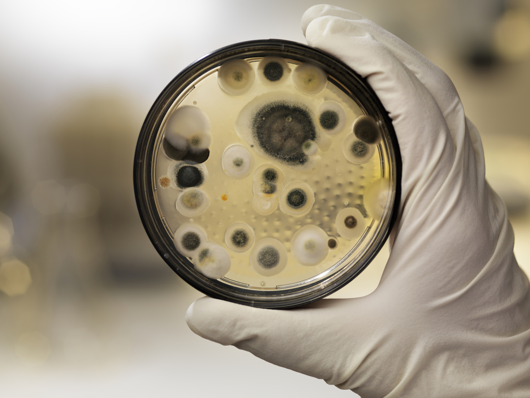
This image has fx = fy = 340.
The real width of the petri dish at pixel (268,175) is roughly 9 cm.
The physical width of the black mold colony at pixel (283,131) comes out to 2 cm.
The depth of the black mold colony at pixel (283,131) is 12 cm.
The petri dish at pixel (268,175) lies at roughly 12 cm from the camera.
